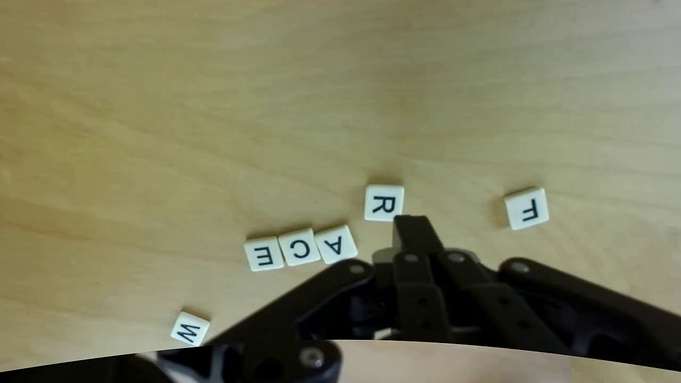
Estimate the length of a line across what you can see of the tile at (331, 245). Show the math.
Physical size ≈ 1.9 cm
Endpoints: (318, 249), (353, 239)
Size in pixels = sqrt((353 - 318)^2 + (249 - 239)^2) = 36 px
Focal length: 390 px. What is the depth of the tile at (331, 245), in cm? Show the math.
Distance from the camera = focal length * physical size / size in pixels = 390 * 1.9 / 36 = 20.6 cm
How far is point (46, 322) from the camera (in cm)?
23.6
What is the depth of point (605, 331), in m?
0.100
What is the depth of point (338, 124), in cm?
18.4
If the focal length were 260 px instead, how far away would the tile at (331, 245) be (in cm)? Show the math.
Distance from the camera = focal length * physical size / size in pixels = 260 * 1.9 / 36 = 13.7 cm
